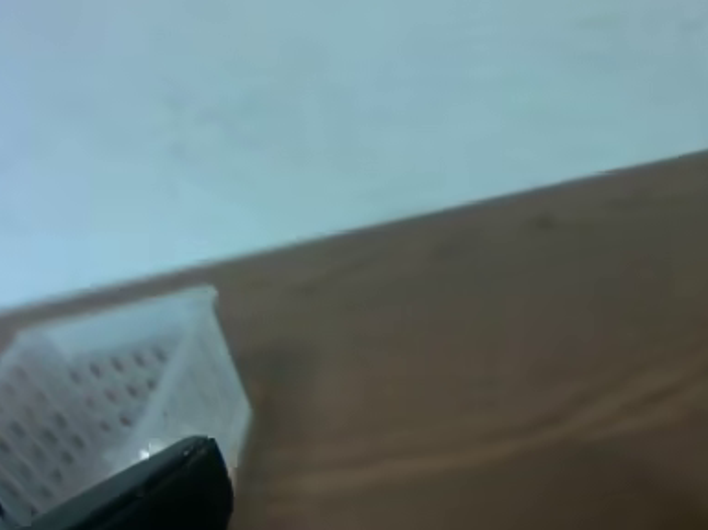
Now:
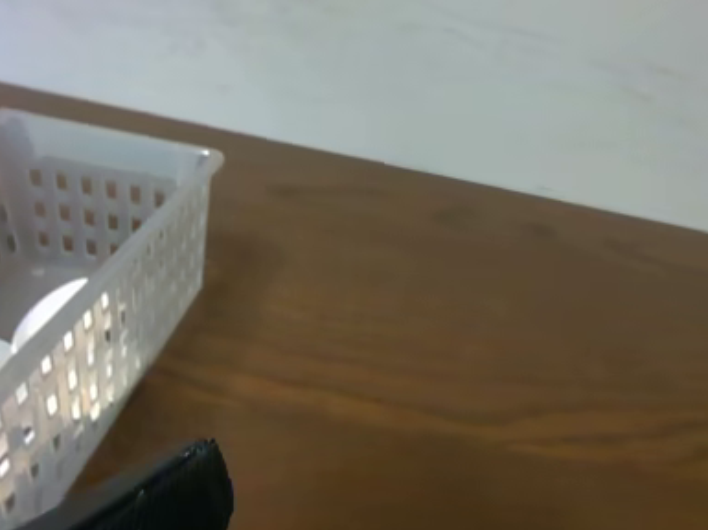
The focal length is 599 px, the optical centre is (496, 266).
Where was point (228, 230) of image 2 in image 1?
[260, 348]
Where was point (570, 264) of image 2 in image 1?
[581, 240]
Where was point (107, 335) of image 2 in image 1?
hidden
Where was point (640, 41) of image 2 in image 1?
[556, 5]
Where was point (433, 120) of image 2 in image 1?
[404, 166]
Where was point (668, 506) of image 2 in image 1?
out of view
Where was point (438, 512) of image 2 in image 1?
out of view
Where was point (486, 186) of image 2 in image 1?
[479, 203]
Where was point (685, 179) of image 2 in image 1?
[661, 111]
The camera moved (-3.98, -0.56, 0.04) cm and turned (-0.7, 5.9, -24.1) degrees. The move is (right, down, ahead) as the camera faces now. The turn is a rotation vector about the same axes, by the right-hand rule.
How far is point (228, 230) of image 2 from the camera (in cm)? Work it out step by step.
Same point in image 1: (260, 348)
Lens distortion: small
With the camera's turn undone = (260, 348) rotated by (0.7, -5.9, 24.1) degrees = (175, 223)
Parallax in x = 175 - 228 = -53 px
Pixels from centre = 175 - 496 = -321 px
Depth = (focal length · move right - pixels from centre · move ahead) / parallax = (599 · (-3.98) - (-321) · 0.04) / (-53) = (-2384.02 - (-12.84)) / (-53) = -2371.18 / (-53) = 44.7 cm
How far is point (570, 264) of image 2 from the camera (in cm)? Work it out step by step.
Same point in image 1: (581, 240)
Lens distortion: small
With the camera's turn undone = (581, 240) rotated by (0.7, -5.9, 24.1) degrees = (525, 257)
Parallax in x = 525 - 570 = -45 px
Pixels from centre = 525 - 496 = 29 px
Depth = (focal length · move right - pixels from centre · move ahead) / parallax = (599 · (-3.98) - 29 · 0.04) / (-45) = (-2384.02 - 1.16) / (-45) = -2385.18 / (-45) = 53.0 cm
